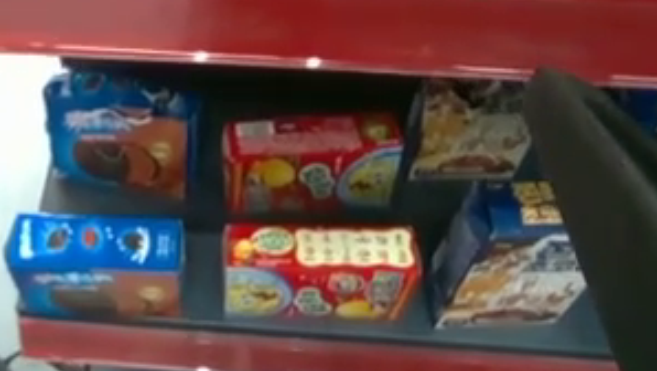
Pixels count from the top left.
The point at <362, 208> is at a depth of 0.672 m.
The point at <512, 305> has a depth from the camera of 0.633 m.
Of the point at <514, 257> and the point at <567, 126>, the camera is farther from the point at <514, 257>.
Measured from the camera, the point at <89, 224> is 0.542 m away.
The actual distance between the point at <362, 208> and the point at <492, 252> is close to 0.149 m.
Of the point at <492, 252> and the point at <620, 133>, the one sitting further away is the point at <492, 252>.
